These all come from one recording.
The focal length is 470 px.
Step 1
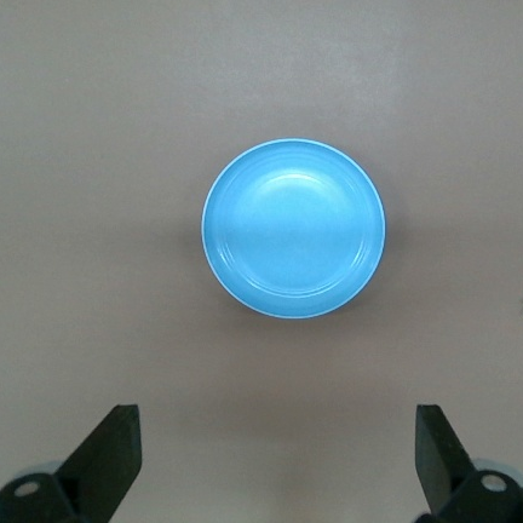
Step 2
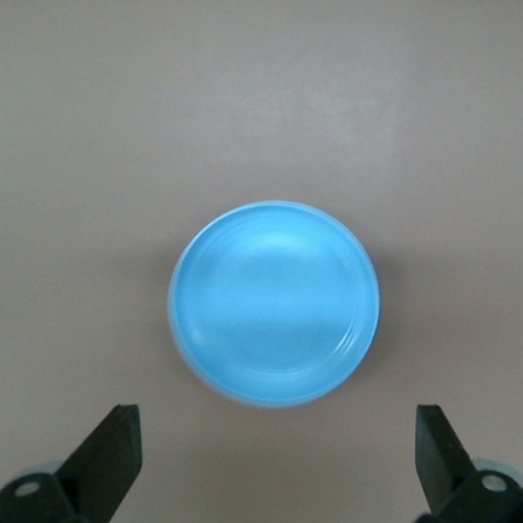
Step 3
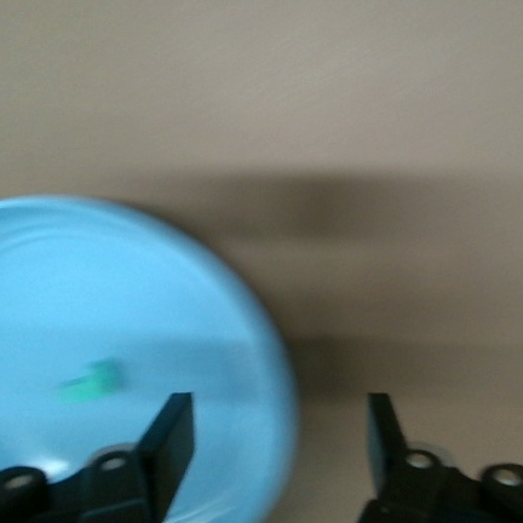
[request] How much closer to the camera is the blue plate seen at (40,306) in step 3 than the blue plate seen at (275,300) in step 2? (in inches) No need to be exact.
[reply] 10
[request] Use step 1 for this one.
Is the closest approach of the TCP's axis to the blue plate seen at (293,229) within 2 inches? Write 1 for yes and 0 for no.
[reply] 1
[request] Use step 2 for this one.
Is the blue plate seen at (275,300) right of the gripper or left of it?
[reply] left
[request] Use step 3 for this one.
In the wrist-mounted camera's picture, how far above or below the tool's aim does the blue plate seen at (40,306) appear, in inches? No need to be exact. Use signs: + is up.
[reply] 1
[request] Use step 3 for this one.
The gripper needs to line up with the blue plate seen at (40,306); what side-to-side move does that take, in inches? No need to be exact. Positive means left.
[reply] 4
